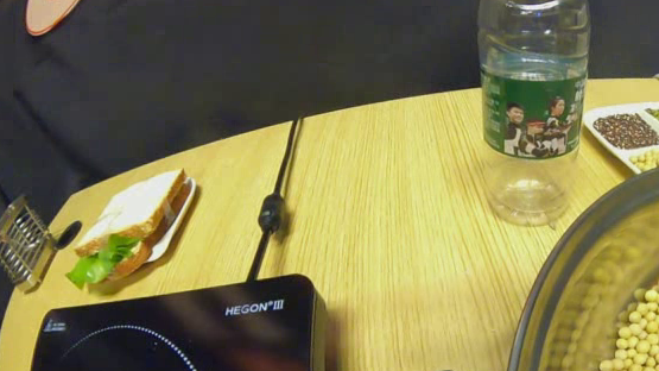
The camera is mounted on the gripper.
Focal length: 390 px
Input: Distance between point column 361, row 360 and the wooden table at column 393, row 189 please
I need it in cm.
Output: 16.4
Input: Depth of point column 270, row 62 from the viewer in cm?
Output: 50.7
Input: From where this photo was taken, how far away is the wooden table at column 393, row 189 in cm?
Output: 30.9
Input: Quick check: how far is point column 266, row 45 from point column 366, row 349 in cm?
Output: 44.9
